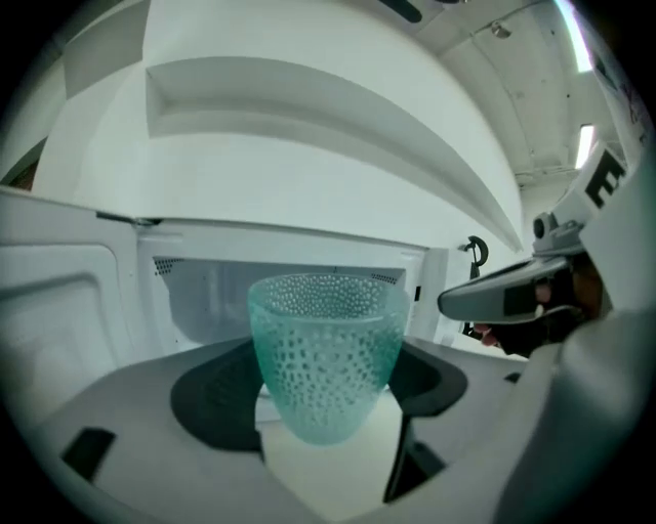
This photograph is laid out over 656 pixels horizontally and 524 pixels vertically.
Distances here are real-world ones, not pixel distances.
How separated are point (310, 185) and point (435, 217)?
1.965 feet

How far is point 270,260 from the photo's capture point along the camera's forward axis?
130 millimetres

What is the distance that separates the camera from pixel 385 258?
0.177m

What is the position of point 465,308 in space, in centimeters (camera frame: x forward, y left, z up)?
(8.8, -10.1, -3.4)

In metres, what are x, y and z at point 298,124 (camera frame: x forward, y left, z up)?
(0.378, 0.090, 0.425)

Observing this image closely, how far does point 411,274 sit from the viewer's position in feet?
0.646

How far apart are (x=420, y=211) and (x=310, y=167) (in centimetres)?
48.7

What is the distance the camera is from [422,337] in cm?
19.3

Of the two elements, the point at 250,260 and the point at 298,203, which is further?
the point at 298,203

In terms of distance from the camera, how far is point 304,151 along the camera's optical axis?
1.296ft

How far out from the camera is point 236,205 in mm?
345

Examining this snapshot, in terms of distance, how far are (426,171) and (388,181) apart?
0.956ft

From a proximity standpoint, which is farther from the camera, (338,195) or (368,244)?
(338,195)

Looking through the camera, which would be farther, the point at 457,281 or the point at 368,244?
the point at 457,281

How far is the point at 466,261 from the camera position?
197 mm

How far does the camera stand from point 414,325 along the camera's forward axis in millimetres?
203

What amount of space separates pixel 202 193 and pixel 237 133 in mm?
198
